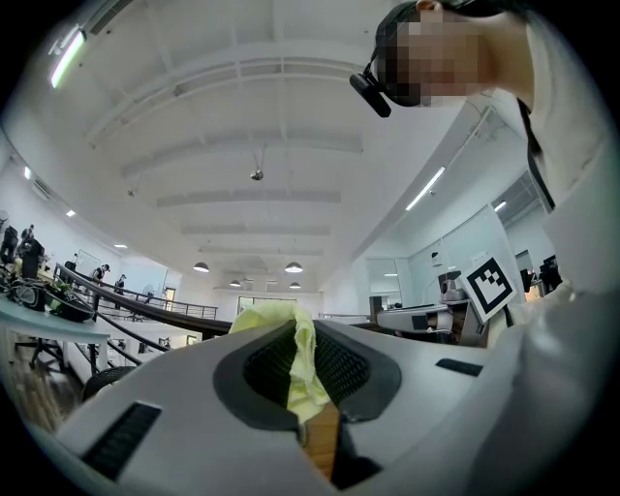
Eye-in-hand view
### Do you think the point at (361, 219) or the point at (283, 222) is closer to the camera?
the point at (361, 219)

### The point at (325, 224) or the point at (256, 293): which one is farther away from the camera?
the point at (256, 293)

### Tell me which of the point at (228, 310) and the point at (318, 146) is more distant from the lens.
the point at (228, 310)

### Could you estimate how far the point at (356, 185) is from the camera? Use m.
2.87 metres

